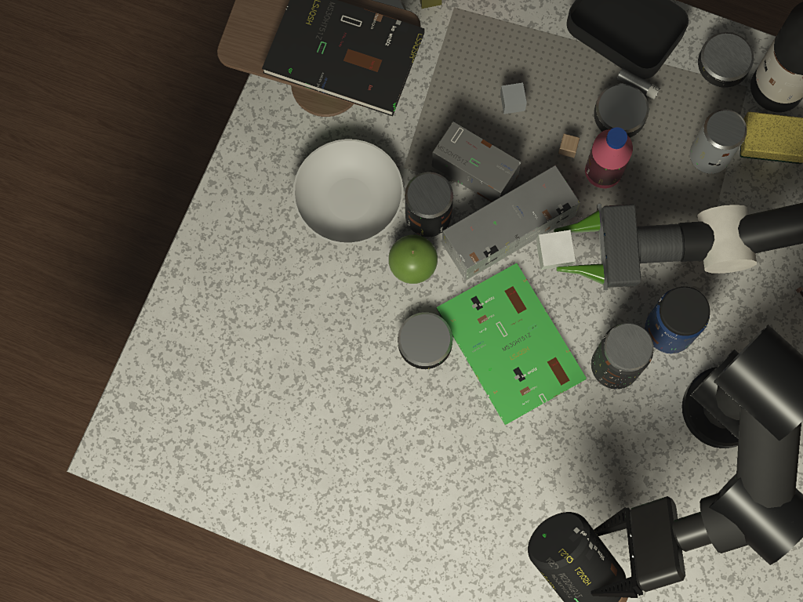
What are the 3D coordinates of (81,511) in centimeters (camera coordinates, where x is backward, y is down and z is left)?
(-283.2, 42.6, 64.8)

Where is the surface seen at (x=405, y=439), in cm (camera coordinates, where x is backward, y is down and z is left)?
(-215.7, 21.3, -0.5)

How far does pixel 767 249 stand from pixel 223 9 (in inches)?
58.69

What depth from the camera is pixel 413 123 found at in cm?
227.7

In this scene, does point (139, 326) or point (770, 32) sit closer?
point (139, 326)

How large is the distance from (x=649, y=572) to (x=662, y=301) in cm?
46.4

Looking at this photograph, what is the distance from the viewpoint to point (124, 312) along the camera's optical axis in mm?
2928

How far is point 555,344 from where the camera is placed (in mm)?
2179

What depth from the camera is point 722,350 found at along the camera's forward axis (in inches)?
85.98

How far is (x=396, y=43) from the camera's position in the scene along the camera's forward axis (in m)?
2.096

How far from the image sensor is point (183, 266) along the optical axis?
2.225m

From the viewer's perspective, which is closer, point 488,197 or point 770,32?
point 488,197

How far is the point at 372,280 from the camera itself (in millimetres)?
2216

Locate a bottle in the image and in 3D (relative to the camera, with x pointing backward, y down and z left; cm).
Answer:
(608, 157), at (-213.1, -21.8, -31.6)

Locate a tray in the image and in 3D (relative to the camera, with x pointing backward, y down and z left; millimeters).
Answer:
[630, 31], at (-2307, -444, -376)

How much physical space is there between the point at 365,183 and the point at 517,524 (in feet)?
1.934

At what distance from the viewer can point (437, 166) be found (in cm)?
224.0

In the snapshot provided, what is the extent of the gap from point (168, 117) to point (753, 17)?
1.296 m

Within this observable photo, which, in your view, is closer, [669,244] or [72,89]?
[669,244]
